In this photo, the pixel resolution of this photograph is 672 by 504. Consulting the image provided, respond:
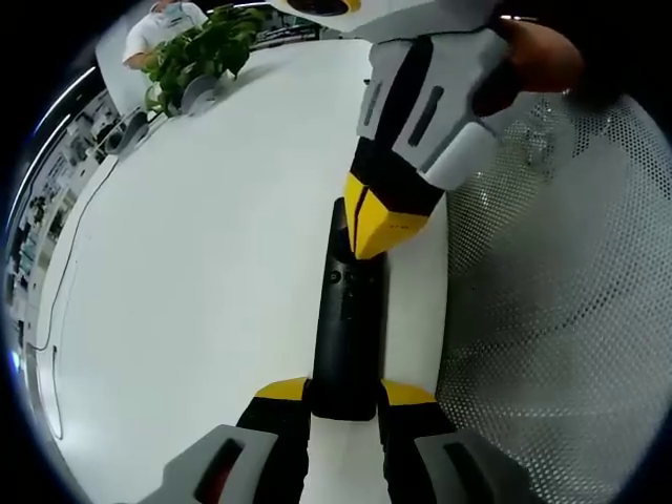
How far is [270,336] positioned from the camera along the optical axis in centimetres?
13.5

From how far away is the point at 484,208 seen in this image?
0.14 metres

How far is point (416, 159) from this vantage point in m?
0.07

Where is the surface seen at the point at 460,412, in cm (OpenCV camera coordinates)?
(7.2, 9.1, 10.7)

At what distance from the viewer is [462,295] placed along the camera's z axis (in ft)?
0.46

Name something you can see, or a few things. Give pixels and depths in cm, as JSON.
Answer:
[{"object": "white table", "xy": [210, 263], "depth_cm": 15.8}, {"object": "black remote", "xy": [347, 336], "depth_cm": 12.3}]

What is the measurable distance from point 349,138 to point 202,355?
9.98 inches

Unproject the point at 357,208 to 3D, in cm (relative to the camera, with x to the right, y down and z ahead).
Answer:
(0.5, -3.2, 11.0)

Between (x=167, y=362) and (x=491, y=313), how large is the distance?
243 mm

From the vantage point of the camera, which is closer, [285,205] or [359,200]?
[359,200]

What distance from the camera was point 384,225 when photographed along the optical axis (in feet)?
0.32

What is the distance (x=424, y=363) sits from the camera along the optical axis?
0.13 m

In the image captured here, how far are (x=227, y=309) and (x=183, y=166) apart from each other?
0.780 feet

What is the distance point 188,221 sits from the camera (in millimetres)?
178

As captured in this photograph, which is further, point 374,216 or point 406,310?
point 406,310

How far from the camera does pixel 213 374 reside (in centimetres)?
12.3

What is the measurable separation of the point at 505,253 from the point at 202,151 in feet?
1.20

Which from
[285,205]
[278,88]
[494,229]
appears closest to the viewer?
[494,229]
